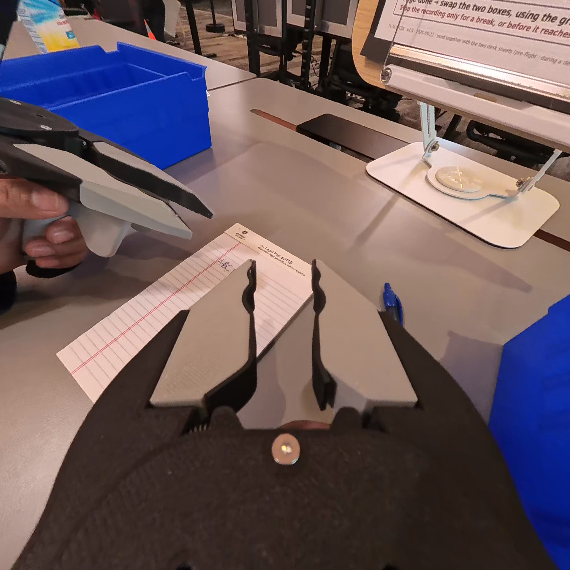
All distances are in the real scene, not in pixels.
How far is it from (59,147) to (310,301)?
225 millimetres

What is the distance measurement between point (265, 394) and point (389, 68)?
337 mm

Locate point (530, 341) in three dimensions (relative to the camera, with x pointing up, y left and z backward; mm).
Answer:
(-40, -176, -171)

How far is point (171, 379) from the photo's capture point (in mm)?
68

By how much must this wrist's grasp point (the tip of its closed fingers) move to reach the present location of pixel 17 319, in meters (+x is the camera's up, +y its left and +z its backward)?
(-0.045, 0.235, -0.058)

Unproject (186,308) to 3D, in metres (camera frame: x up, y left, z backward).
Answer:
(-0.021, 0.090, -0.219)

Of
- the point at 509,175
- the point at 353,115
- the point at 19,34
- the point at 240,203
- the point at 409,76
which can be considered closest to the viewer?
the point at 409,76

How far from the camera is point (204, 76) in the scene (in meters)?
0.326

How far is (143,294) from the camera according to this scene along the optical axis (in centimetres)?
22.7

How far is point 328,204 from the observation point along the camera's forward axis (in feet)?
1.044

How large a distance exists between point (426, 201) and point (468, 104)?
0.403ft

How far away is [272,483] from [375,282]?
0.224 meters

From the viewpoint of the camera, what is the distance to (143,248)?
0.866 feet

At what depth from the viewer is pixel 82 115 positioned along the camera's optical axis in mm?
248

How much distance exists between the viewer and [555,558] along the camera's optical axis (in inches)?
3.54

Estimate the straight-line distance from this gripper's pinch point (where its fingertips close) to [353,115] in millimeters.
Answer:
507

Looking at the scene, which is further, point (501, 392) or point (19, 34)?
point (19, 34)

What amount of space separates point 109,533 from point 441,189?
0.418 meters

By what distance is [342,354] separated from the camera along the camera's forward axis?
7.6 centimetres

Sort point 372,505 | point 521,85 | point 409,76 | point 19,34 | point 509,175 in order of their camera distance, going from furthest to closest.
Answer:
point 19,34, point 509,175, point 409,76, point 521,85, point 372,505

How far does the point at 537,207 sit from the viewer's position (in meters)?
0.318

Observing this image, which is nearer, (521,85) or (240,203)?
(521,85)

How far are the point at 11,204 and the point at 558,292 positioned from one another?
0.456 m

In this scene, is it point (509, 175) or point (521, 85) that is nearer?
point (521, 85)

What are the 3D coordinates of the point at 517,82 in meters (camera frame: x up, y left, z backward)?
(0.165, -0.190, -0.196)

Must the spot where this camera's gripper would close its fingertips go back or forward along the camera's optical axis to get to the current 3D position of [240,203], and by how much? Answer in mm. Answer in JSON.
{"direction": "forward", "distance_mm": 164}

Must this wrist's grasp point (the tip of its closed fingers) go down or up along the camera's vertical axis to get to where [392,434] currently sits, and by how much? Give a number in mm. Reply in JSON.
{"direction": "down", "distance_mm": 49}
